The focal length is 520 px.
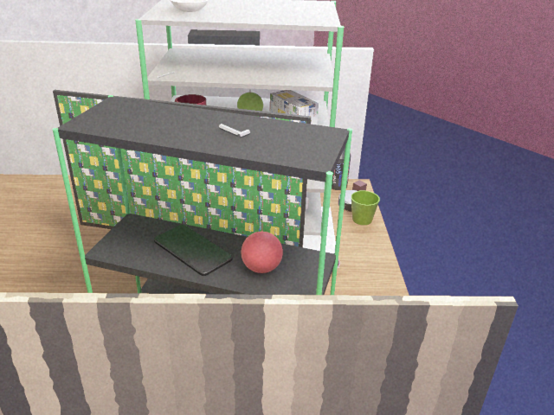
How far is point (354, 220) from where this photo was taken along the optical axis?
5.208 ft

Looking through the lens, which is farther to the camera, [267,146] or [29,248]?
[29,248]

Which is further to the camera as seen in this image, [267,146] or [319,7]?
[319,7]

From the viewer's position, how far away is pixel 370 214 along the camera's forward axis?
1557 mm

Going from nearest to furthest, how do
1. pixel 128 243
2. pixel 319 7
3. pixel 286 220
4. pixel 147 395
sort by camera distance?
pixel 147 395
pixel 128 243
pixel 286 220
pixel 319 7

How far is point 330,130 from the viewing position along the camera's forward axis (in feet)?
2.82

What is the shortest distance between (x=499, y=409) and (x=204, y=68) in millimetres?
1713

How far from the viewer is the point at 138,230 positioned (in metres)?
1.05

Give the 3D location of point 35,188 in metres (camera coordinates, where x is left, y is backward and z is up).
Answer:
(0.790, -1.715, 0.061)

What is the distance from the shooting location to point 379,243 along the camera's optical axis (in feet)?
4.93

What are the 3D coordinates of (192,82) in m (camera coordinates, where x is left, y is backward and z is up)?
(0.209, -1.298, 0.309)

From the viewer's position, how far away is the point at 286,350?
82.0cm

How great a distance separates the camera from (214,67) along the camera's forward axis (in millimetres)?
1400

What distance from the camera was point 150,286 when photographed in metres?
1.30

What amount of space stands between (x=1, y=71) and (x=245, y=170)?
1.24m

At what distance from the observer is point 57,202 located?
1.65 metres

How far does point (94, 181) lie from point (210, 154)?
552 mm

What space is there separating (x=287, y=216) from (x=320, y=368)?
15.72 inches

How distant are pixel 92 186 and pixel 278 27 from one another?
572mm

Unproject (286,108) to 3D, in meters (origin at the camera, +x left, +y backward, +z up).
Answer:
(-0.027, -1.402, 0.265)

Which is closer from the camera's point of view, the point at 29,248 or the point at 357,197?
the point at 29,248

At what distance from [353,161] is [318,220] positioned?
0.57 metres

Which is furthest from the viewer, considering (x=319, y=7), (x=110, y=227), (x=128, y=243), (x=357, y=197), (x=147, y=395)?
(x=357, y=197)
